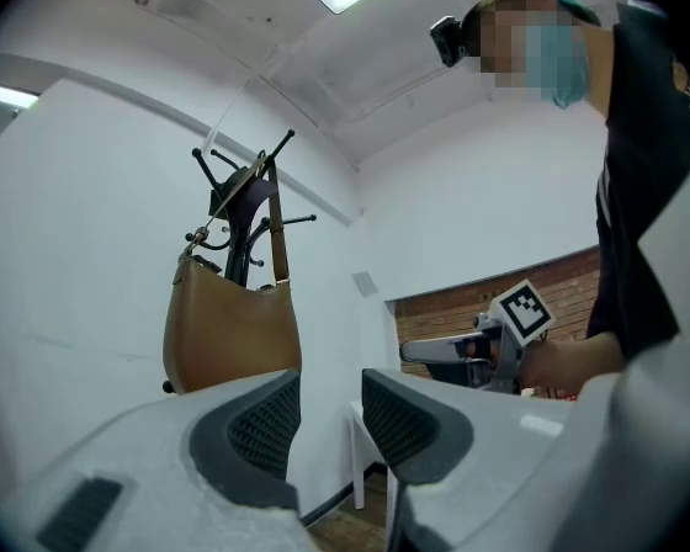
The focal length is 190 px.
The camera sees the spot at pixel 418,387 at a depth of 8.1 cm.
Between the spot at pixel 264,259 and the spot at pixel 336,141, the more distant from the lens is the spot at pixel 336,141.
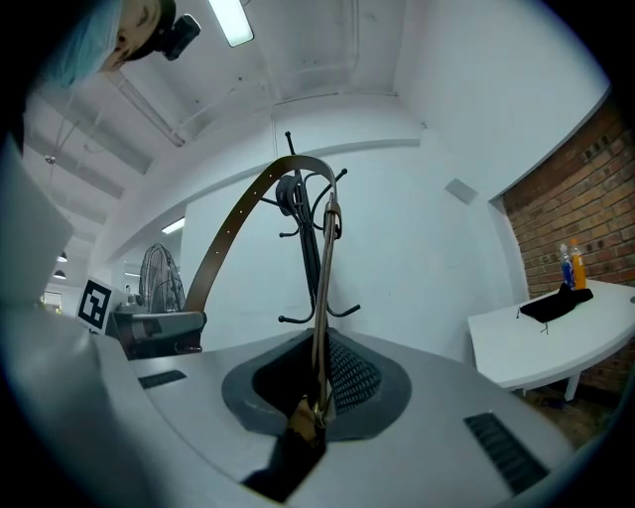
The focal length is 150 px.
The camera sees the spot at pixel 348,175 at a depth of 102.0 cm.
